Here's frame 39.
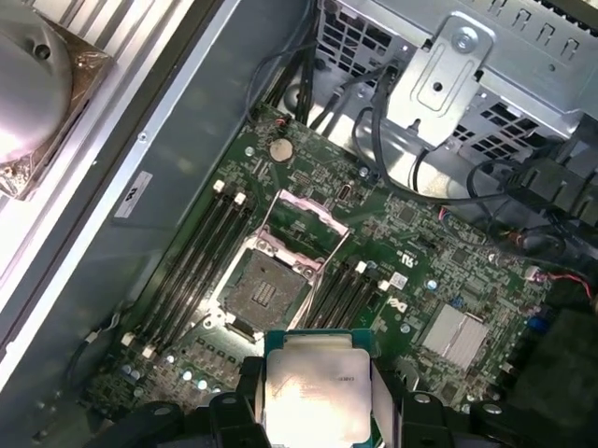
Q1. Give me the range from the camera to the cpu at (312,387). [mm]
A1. 151 mm

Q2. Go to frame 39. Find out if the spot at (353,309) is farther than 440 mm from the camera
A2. no

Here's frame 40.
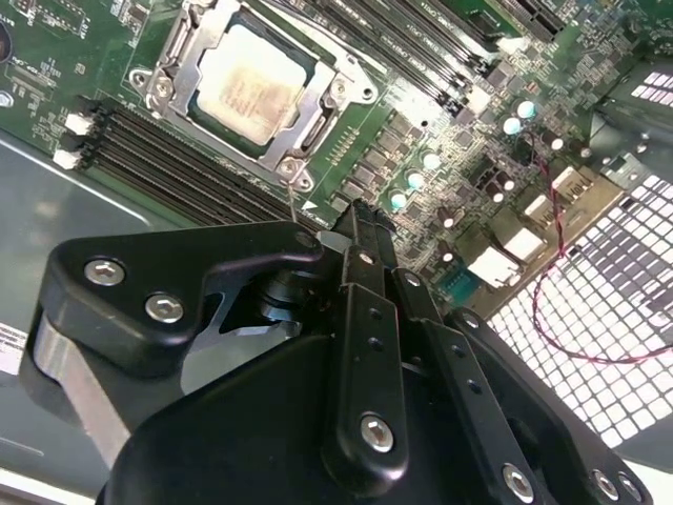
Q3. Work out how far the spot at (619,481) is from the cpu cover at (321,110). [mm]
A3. 174 mm

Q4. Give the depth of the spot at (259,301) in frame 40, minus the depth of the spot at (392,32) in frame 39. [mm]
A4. -141 mm

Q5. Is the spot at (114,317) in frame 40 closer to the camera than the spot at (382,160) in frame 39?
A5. yes

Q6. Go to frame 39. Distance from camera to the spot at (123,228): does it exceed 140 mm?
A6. yes

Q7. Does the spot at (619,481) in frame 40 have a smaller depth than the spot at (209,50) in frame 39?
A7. yes

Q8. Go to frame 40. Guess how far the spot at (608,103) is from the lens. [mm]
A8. 197 mm

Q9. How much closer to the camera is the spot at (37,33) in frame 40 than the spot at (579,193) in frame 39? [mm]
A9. 61 mm

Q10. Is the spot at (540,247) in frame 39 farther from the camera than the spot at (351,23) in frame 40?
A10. yes

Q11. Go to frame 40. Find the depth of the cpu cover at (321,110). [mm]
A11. 199 mm

